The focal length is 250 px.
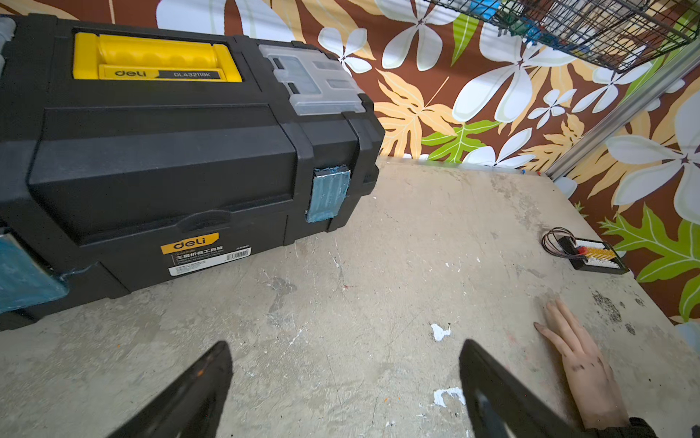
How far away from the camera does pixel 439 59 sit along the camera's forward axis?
1.429ft

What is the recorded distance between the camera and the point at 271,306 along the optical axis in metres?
0.305

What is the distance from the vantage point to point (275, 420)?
0.813ft

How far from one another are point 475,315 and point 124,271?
0.440 meters

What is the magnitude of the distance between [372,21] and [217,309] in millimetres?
429

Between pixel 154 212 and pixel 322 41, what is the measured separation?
12.89 inches

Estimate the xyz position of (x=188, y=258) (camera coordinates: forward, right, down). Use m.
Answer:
(0.263, -0.172, 0.039)

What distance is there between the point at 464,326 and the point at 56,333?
470 mm

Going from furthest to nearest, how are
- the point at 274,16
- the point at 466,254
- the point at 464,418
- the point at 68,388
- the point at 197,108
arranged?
the point at 466,254
the point at 274,16
the point at 464,418
the point at 68,388
the point at 197,108

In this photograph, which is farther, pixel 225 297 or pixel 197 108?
pixel 225 297

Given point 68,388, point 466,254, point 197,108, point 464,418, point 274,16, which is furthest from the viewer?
point 466,254

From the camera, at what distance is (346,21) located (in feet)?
1.184

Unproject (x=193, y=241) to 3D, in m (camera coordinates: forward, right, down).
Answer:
(0.247, -0.156, 0.021)

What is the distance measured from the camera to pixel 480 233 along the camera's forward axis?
49.4 cm

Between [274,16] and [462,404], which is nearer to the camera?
[462,404]

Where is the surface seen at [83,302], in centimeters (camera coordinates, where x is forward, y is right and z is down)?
(24.5, -26.5, 7.7)

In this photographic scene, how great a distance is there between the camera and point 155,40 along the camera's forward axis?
234 millimetres

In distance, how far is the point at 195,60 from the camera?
0.788 ft

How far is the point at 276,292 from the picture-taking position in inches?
12.45

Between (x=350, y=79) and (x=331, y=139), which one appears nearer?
(x=331, y=139)

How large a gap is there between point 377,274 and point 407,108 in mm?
324

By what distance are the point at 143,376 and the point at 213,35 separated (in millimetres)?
336

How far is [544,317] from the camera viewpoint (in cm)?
41.9
